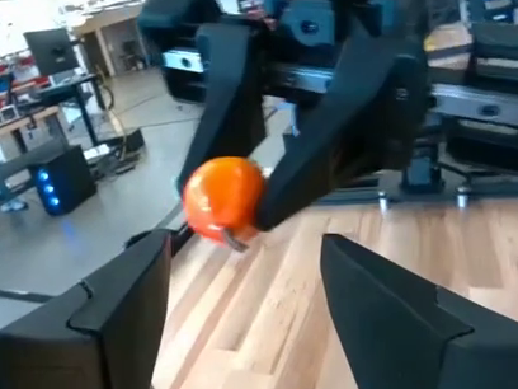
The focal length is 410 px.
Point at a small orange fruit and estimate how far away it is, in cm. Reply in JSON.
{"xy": [226, 183], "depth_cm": 13.0}
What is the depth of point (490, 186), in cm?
58.0
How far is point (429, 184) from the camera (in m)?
0.619
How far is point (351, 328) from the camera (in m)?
0.088
